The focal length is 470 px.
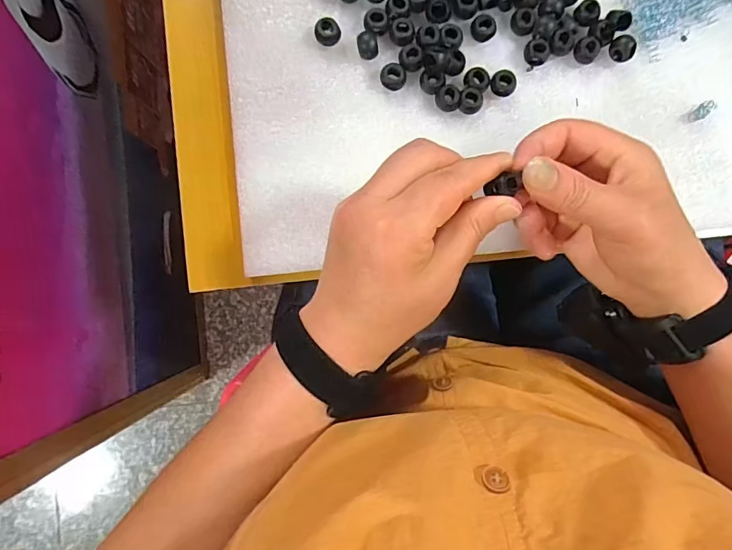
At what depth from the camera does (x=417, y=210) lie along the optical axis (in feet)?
0.733

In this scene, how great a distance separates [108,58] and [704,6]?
61.4 cm

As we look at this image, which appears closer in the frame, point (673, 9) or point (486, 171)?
point (486, 171)

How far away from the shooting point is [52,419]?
0.448m

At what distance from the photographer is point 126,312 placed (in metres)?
0.585

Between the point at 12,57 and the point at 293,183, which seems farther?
the point at 12,57

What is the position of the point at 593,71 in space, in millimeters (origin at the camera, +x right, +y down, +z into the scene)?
(164, -146, 327)

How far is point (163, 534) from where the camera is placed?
274mm

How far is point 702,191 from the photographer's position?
0.328 m

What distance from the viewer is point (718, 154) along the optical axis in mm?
325

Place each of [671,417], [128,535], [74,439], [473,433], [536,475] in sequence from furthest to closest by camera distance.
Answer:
[74,439], [671,417], [128,535], [473,433], [536,475]

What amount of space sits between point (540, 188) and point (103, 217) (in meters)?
0.501

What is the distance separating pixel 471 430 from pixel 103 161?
1.708ft

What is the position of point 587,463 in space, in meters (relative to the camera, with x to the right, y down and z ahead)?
(0.103, 0.087, 0.213)

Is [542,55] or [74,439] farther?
[74,439]

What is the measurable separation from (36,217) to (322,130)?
0.963 ft

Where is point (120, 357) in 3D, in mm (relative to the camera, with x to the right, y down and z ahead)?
(-279, 94, 564)

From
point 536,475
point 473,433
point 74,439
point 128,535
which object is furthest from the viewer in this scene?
point 74,439

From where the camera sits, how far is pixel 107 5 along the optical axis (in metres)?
0.596

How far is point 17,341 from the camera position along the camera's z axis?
414 millimetres

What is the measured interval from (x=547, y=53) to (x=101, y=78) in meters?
0.503

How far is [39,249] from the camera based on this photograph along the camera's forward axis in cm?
44.9

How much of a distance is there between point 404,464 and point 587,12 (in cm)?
32.3
